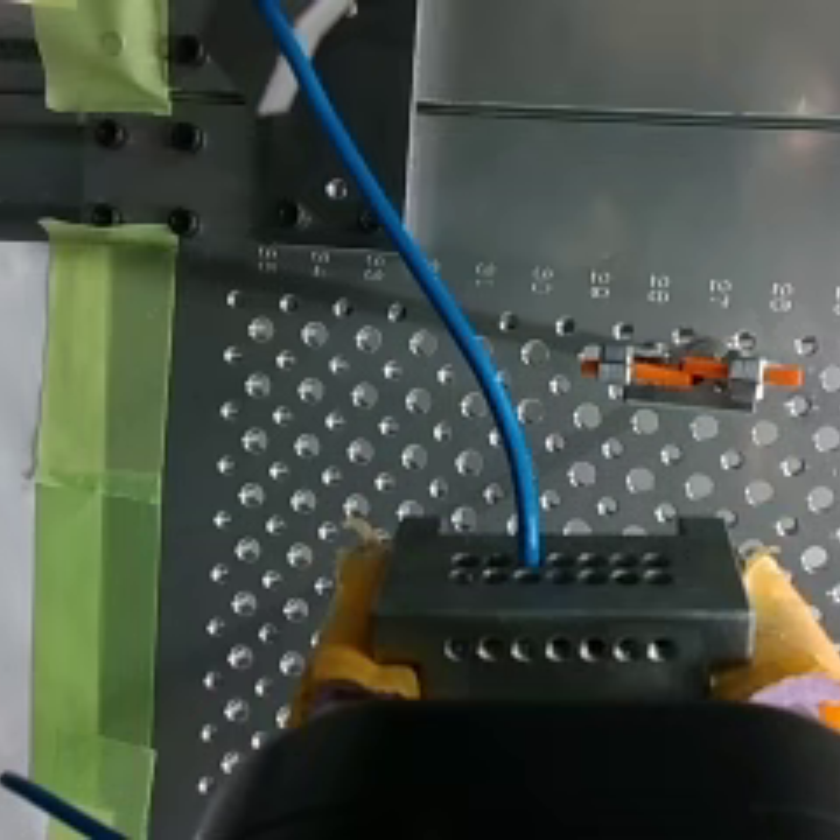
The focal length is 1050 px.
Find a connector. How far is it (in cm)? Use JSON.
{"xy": [561, 607], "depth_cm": 11.4}
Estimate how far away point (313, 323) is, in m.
0.37
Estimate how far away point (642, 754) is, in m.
0.08
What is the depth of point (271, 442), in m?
0.38
